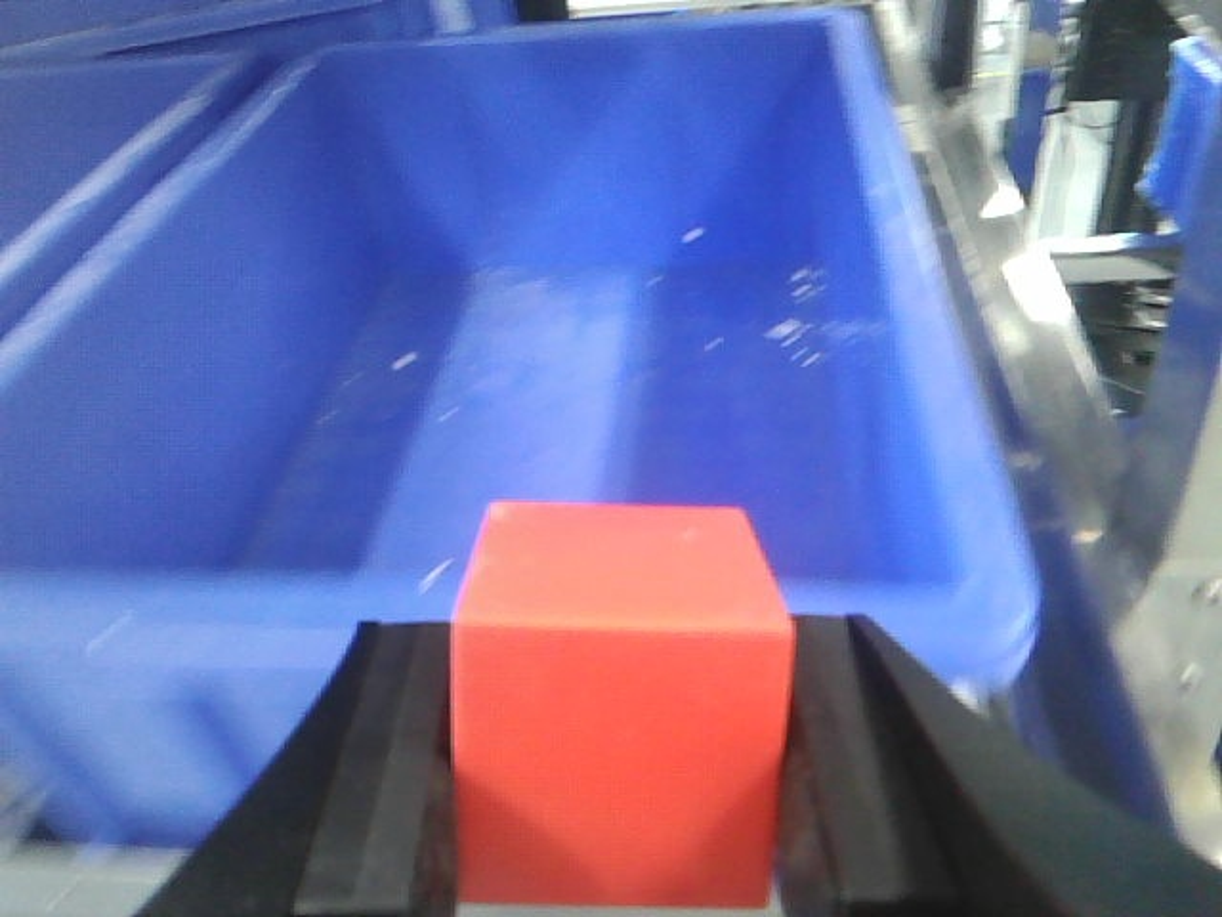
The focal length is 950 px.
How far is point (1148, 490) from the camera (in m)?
0.412
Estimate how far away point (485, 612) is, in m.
0.091
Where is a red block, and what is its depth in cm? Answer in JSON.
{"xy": [619, 725], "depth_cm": 9.3}
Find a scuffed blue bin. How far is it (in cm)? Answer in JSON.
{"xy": [573, 365], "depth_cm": 61.2}
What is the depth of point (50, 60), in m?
0.668
